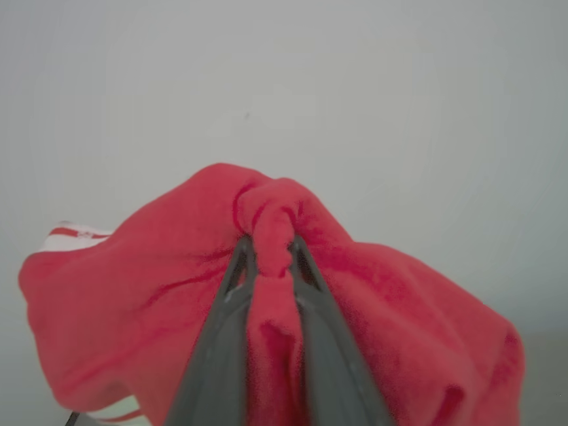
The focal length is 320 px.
How far off is pixel <558, 135> from whoever took this picture in cm?
=> 43.5 centimetres
How far off is pixel <390, 208> from whoever took this picture in cm?
=> 49.7 centimetres
How far off is pixel <51, 105> from whoever took this picture in cm?
=> 42.2 centimetres
How far off is pixel <503, 120> from whoever took this picture in cm?
=> 42.6 centimetres
How far off is pixel <122, 141> from whoever took this picture in cm?
=> 45.5 centimetres
